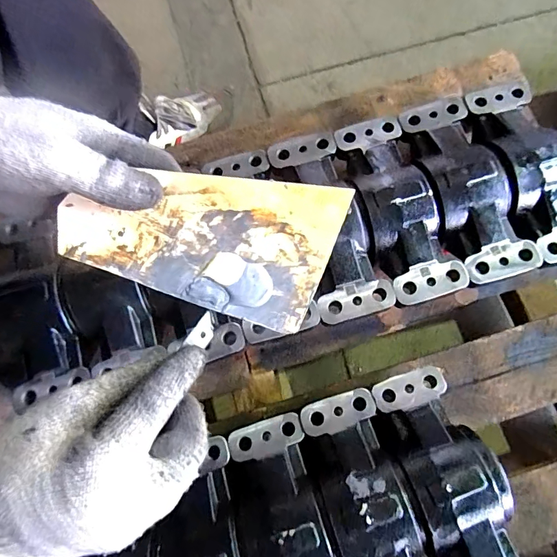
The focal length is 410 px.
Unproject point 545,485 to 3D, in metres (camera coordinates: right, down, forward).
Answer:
(0.308, 0.238, 0.469)

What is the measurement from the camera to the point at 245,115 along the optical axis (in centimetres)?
73.9

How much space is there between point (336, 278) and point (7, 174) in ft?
0.997

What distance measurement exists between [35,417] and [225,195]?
0.174 metres

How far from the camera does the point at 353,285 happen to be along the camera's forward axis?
43.8 cm

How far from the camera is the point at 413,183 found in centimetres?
44.5

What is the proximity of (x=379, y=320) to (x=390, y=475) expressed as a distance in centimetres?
18.4

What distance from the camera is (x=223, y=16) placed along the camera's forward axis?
76.7cm

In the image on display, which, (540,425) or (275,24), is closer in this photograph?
(540,425)

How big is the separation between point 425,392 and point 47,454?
1.216 ft

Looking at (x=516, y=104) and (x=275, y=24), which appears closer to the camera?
(x=516, y=104)

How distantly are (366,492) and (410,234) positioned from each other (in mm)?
263

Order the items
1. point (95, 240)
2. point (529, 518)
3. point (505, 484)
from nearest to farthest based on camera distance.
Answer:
point (95, 240) < point (505, 484) < point (529, 518)

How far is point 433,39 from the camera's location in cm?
75.5

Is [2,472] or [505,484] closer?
[2,472]

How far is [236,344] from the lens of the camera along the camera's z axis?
1.406 feet

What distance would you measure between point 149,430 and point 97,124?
196 mm

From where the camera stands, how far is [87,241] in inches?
10.89

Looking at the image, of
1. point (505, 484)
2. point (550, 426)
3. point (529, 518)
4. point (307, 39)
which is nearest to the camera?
point (505, 484)

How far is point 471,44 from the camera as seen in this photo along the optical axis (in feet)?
2.461

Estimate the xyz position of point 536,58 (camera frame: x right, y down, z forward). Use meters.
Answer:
(0.470, -0.401, 0.742)

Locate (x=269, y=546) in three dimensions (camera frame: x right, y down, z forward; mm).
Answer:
(-9, 251, 382)

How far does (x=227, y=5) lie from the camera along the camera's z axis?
0.770m
